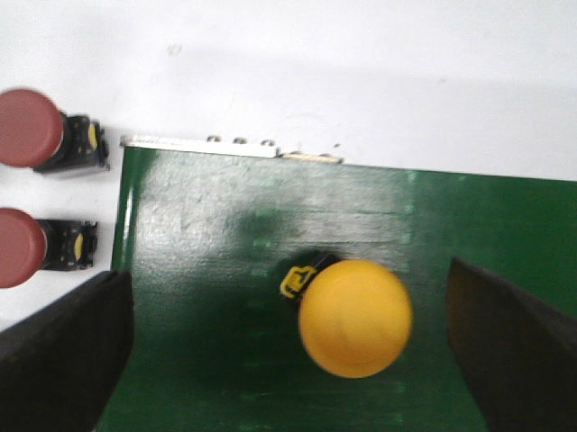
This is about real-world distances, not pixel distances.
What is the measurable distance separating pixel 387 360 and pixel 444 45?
0.741 feet

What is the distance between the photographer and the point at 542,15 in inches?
12.10

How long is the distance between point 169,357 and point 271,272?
6.4 cm

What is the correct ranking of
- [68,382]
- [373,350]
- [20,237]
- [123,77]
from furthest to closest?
[123,77], [20,237], [373,350], [68,382]

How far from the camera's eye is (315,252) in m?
0.221

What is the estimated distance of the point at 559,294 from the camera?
226 millimetres

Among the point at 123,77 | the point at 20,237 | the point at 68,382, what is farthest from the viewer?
the point at 123,77

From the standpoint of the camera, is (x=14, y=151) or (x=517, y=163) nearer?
(x=14, y=151)

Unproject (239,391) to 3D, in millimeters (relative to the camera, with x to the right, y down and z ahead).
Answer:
(-24, 94, 215)

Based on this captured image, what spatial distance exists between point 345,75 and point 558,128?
14.8 centimetres

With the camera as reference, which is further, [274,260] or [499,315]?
[274,260]

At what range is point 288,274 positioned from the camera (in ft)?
0.720

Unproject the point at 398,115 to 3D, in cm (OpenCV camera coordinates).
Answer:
(7.3, -5.4, 29.7)

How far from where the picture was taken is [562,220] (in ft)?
0.746

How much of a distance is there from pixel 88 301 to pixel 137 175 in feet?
0.476

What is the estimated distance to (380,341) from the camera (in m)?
0.160

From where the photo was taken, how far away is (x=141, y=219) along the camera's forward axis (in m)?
0.218

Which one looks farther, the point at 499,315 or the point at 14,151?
the point at 14,151

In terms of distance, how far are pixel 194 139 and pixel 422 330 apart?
178mm

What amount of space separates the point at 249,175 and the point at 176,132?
0.091 metres

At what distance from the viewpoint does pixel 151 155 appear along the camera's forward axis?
0.219m

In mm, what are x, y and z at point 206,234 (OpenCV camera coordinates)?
(-41, 19, 219)

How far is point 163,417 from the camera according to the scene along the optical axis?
213 millimetres
